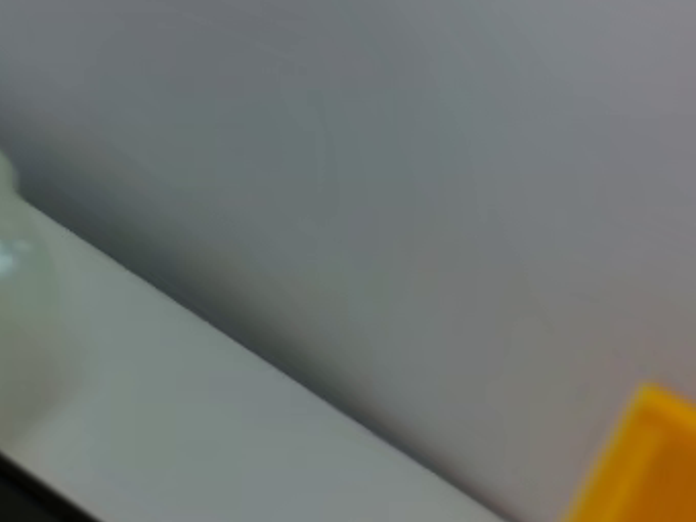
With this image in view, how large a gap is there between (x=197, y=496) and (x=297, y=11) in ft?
0.54

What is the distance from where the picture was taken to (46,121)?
0.52 m

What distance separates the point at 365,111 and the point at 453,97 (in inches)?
1.39

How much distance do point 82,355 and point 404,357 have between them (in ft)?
0.38

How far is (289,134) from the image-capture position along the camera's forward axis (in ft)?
1.43

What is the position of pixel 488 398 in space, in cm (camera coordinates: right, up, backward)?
(4.9, -4.8, -42.8)

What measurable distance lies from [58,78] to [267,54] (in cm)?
11.5

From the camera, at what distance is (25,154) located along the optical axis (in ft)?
1.74

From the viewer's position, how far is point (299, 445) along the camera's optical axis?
43.8 centimetres

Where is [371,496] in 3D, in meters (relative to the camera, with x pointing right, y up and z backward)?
(0.008, -0.082, -0.426)

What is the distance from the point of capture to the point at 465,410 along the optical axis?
436mm

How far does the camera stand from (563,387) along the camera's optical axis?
0.41m

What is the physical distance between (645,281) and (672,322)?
0.048ft

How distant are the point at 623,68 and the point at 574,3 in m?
0.02

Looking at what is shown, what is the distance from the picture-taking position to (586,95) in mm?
357

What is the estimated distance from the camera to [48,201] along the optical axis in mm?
529

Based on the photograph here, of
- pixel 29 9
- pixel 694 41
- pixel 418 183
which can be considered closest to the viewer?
pixel 694 41

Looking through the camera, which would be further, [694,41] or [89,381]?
[89,381]

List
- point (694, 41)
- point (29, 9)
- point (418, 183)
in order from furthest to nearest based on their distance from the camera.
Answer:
point (29, 9)
point (418, 183)
point (694, 41)

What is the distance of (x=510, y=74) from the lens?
14.53 inches

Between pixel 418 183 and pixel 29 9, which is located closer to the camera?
pixel 418 183

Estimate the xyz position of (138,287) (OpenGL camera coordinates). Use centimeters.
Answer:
(-8.2, -1.0, -48.1)
